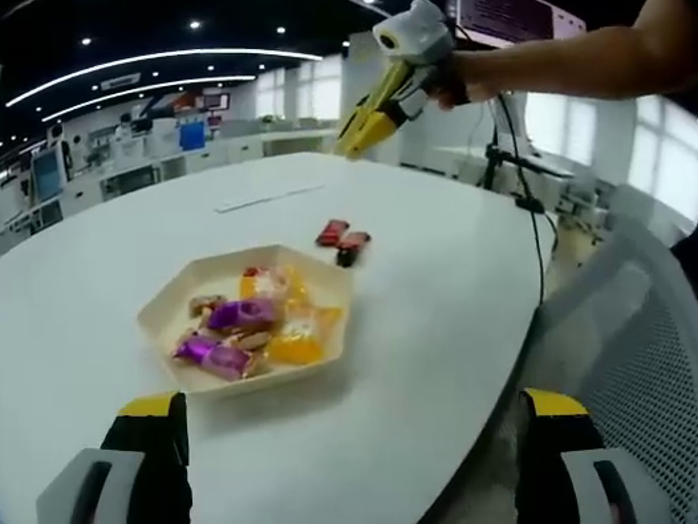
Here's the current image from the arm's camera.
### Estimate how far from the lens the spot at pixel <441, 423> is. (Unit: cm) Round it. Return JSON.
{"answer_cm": 17}

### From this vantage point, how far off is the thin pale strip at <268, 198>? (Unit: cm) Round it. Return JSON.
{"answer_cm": 63}

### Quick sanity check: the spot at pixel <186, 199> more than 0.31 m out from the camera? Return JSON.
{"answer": true}

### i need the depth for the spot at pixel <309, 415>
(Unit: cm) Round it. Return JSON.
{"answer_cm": 18}

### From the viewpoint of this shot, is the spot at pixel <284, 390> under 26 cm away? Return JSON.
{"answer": true}

